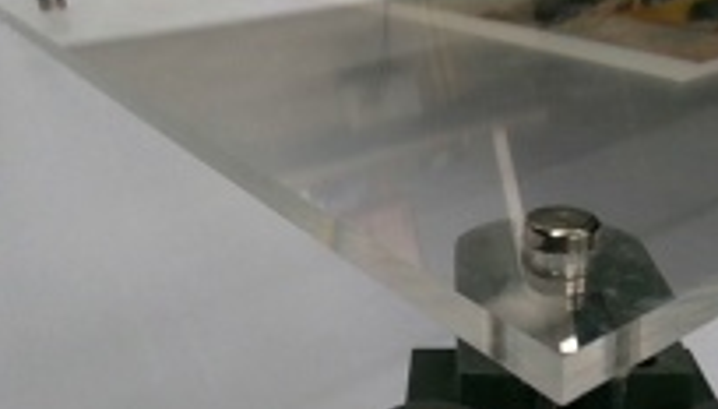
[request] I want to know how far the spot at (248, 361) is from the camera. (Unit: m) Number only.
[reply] 0.167
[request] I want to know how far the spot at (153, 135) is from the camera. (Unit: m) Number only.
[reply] 0.223
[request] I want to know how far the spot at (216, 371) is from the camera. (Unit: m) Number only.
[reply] 0.164
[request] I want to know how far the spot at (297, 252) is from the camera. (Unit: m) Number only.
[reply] 0.193
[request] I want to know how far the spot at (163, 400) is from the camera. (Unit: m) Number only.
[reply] 0.158
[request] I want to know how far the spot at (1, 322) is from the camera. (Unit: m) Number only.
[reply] 0.170
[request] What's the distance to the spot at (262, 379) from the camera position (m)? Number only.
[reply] 0.163
